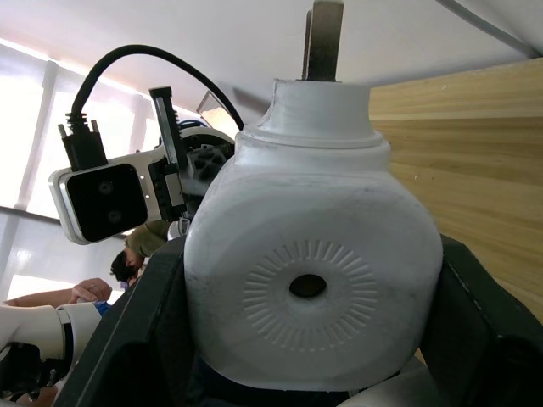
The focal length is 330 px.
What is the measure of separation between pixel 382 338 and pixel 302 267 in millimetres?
26

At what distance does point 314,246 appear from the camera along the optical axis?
7.0 centimetres

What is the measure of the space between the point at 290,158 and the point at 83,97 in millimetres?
190

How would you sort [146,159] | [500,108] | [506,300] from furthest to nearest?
[500,108], [146,159], [506,300]

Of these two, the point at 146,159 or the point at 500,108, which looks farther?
the point at 500,108

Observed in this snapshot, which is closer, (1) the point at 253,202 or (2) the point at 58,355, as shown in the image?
(1) the point at 253,202

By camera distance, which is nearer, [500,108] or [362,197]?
[362,197]

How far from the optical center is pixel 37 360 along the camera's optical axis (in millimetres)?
296

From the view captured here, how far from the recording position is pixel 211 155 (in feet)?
0.709

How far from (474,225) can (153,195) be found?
0.264 m

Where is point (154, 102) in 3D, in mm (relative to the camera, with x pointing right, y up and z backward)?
(-69, 61, -196)

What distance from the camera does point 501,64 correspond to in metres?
0.315

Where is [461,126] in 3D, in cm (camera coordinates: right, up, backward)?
(19.1, 7.8, -33.0)

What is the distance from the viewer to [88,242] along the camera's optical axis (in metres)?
0.188

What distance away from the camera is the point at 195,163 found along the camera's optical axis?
207 millimetres

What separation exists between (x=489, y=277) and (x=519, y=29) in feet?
0.949

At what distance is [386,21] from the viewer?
323 mm

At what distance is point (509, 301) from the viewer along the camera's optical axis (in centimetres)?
6.1

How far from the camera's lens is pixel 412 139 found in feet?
1.281

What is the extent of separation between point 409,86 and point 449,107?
0.288ft

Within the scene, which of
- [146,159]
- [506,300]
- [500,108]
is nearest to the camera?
[506,300]

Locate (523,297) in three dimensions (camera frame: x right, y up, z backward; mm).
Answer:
(182, -67, -237)

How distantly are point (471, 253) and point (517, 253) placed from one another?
0.224 m
